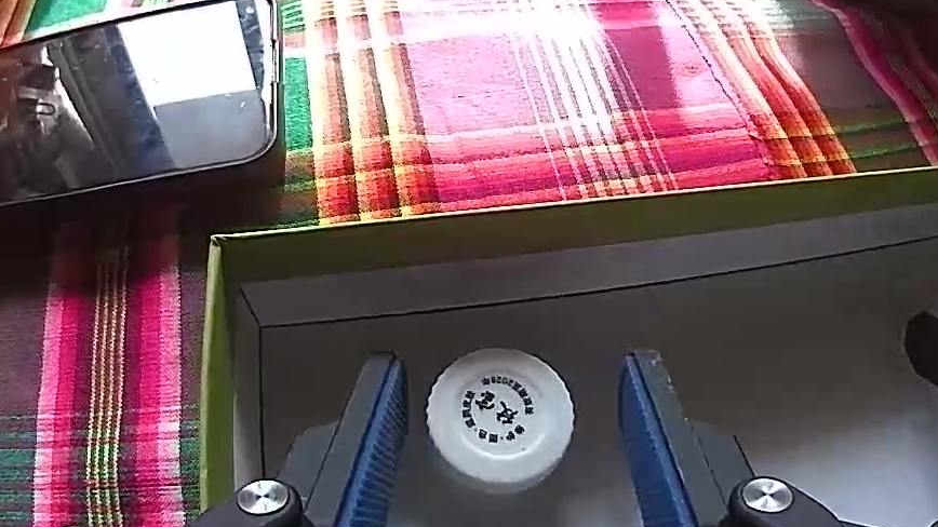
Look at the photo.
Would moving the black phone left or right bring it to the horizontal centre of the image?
right
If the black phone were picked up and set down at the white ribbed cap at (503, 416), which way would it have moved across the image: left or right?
right
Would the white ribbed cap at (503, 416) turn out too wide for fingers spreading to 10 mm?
Yep.
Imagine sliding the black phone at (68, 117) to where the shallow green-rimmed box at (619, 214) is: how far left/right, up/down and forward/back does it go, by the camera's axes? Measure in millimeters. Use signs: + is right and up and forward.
(+146, -26, -27)
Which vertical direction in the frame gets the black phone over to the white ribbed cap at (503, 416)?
down
